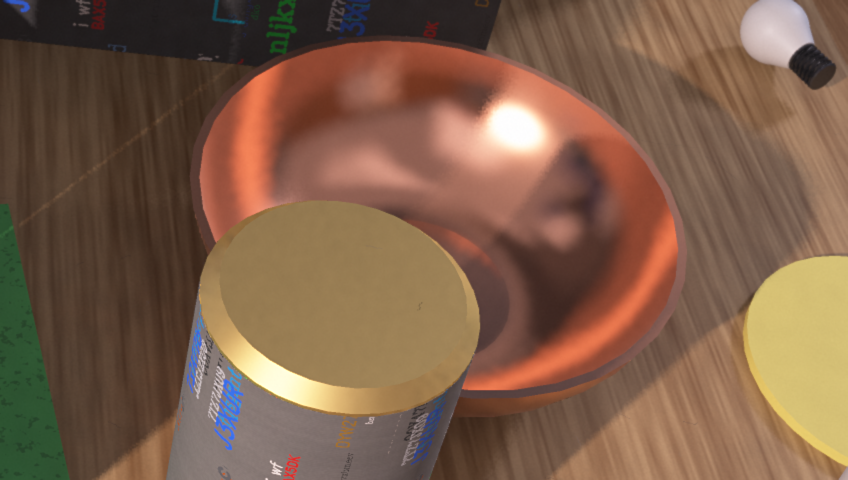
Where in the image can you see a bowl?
(474, 184)

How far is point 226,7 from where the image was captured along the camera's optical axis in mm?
596

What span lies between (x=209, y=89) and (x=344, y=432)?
0.868 ft

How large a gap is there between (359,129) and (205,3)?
0.07 meters

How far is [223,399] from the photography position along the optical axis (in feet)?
1.23

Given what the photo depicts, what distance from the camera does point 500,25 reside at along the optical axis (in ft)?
2.19

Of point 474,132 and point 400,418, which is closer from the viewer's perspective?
point 400,418

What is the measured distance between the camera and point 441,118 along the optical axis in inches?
23.00

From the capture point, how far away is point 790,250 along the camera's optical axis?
610 mm

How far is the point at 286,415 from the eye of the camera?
364mm

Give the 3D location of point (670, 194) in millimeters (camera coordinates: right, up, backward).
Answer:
(81, 15, -546)

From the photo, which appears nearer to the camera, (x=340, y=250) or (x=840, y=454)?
(x=340, y=250)

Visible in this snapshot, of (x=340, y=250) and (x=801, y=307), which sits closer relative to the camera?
(x=340, y=250)

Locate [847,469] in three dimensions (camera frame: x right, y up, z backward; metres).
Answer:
(0.112, -0.061, -0.438)

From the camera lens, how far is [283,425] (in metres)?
0.37

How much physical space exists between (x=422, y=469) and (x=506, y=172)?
20.4 centimetres

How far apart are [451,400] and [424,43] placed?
0.22 meters

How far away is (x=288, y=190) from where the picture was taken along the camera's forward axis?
0.56 m
